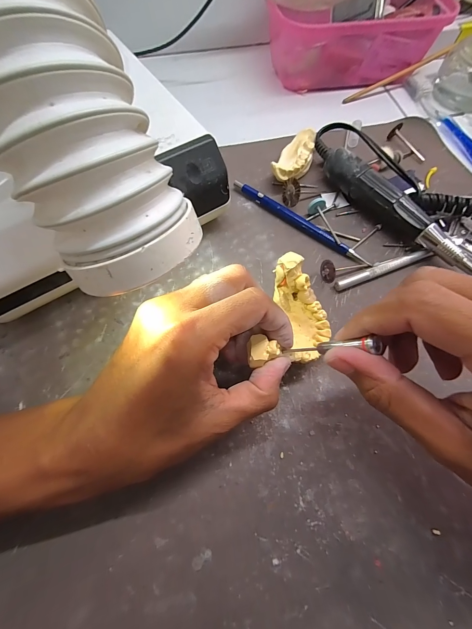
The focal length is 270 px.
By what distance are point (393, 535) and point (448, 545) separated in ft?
0.10

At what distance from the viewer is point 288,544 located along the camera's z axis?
15.7cm

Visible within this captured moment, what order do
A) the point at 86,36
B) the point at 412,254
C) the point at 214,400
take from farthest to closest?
the point at 412,254 > the point at 214,400 > the point at 86,36

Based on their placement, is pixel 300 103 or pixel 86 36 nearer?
pixel 86 36

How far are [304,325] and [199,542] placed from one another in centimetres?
14.7

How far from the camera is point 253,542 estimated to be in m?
0.16

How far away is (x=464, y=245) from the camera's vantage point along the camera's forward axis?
23.9cm

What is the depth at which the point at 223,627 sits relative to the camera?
0.14 meters

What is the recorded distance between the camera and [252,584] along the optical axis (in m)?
0.15

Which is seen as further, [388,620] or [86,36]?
[388,620]

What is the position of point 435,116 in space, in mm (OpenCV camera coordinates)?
(224, -222, 305)

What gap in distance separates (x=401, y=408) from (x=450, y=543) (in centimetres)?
12.0

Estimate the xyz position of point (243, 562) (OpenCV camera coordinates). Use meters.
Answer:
(0.004, 0.140, 0.153)

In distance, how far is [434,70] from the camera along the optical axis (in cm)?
32.0

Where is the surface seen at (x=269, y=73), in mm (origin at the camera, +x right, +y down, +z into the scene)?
(42, -300, 338)

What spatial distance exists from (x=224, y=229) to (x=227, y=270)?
0.361ft

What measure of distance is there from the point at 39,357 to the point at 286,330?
0.18 metres

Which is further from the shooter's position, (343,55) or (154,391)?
(343,55)

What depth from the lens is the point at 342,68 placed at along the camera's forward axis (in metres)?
0.31

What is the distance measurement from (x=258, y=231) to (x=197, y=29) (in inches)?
11.94

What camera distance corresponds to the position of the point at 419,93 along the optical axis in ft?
1.04

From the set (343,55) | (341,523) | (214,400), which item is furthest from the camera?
(343,55)

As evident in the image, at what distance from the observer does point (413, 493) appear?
0.17 metres
